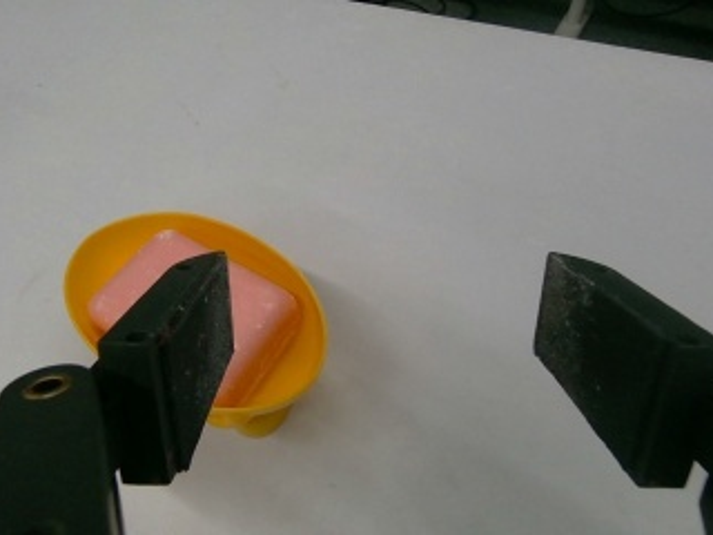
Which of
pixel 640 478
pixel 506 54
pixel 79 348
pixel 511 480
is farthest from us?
pixel 506 54

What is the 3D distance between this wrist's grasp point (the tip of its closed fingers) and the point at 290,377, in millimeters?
89

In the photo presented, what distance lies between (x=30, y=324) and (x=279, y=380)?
16.4cm

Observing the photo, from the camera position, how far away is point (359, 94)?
13.59 inches

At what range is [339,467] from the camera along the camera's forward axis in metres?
0.207

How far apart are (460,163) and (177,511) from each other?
239mm

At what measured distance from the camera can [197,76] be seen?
0.374 meters

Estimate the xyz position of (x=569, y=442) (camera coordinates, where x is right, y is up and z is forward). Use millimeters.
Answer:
(90, -74, 206)

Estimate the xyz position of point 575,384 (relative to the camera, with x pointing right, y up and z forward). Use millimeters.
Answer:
(40, -22, 90)

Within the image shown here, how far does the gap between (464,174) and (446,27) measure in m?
0.161

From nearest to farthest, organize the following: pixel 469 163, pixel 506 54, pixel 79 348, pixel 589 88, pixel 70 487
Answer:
1. pixel 70 487
2. pixel 79 348
3. pixel 469 163
4. pixel 589 88
5. pixel 506 54

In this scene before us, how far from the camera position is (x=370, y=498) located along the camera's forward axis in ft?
0.655

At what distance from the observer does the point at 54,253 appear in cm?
28.6

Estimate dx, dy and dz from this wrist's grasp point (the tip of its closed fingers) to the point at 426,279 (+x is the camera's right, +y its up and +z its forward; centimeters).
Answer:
(3.1, 0.0, 14.3)

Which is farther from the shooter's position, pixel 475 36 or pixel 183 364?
pixel 475 36

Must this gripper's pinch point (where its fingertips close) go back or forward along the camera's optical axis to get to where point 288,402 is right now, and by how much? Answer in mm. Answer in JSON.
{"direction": "forward", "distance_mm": 61}

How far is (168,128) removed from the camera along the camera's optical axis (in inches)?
13.49

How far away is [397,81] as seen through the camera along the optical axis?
350 mm

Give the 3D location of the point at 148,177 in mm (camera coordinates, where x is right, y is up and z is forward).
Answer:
(-138, 60, 316)

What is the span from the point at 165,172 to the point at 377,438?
0.718 ft

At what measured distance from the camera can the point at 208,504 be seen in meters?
0.201

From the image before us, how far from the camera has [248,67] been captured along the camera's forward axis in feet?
1.228

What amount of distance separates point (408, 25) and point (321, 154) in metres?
0.157

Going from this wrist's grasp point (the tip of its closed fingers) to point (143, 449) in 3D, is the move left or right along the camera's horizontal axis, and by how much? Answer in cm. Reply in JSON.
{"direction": "left", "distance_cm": 3.8}

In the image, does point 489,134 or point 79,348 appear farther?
point 489,134

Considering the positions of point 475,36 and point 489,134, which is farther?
point 475,36

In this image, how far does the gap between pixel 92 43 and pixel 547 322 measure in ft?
1.516
